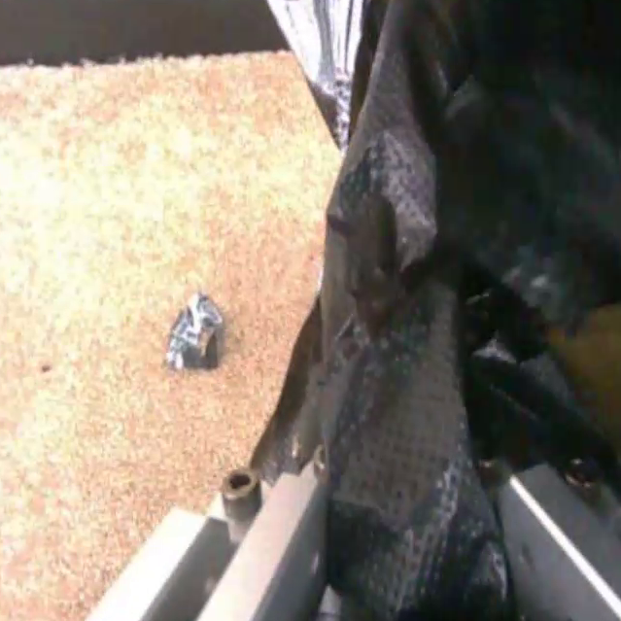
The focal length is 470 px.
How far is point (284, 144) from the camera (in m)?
0.389
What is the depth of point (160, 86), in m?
0.386
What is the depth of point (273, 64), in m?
0.406
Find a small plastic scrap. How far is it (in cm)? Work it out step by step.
Position in the image: (196, 331)
Edge pixels: (172, 328), (223, 337)
Size in pixels = sqrt((223 - 172)^2 + (337 - 328)^2) = 52 px
Real size: about 3.5 cm
Distance from the camera = focal length * real size / size in pixels = 470 * 3.5 / 52 = 31.6 cm
